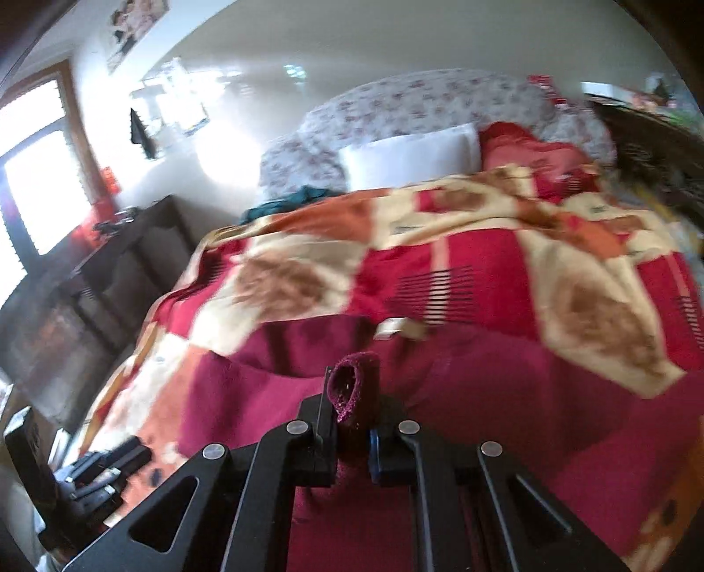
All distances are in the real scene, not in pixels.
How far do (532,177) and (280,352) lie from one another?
708mm

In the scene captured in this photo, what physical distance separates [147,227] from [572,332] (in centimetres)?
197.4

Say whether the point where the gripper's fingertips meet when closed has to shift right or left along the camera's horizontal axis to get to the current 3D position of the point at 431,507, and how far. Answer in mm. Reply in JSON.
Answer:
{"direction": "right", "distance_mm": 17}

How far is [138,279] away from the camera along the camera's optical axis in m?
1.82

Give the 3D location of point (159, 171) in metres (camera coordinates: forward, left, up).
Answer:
(1.341, 1.269, 0.892)

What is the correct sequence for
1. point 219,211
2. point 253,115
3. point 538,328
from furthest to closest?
1. point 219,211
2. point 253,115
3. point 538,328

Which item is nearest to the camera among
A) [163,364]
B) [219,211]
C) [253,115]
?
[163,364]

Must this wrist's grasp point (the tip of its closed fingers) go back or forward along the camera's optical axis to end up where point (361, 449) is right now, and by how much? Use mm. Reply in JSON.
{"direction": "back", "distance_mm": 46}

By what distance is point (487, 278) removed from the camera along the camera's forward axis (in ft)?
0.98

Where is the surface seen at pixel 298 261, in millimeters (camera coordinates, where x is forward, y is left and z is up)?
(433, 79, 69)

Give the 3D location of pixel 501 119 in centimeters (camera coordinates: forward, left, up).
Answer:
(57.3, -46.4, 55.2)

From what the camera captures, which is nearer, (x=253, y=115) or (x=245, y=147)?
(x=253, y=115)

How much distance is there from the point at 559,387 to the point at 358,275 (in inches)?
12.26

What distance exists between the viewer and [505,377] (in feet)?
0.64

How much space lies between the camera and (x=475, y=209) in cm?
39.7

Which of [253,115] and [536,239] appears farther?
[253,115]

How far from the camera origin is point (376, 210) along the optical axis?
0.48 metres

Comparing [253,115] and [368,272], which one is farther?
[253,115]

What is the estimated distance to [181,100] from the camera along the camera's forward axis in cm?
98.6

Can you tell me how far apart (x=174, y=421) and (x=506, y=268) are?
1.644 ft

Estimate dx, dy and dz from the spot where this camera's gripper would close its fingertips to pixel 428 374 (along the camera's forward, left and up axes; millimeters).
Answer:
(91, -69, -25)

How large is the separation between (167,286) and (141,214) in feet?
2.85

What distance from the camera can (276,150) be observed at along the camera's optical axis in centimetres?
87.4

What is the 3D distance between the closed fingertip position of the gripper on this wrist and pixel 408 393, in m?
0.11

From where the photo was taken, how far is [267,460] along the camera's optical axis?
60 mm

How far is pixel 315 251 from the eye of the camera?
17.67 inches

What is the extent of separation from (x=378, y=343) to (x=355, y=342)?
0.02 meters
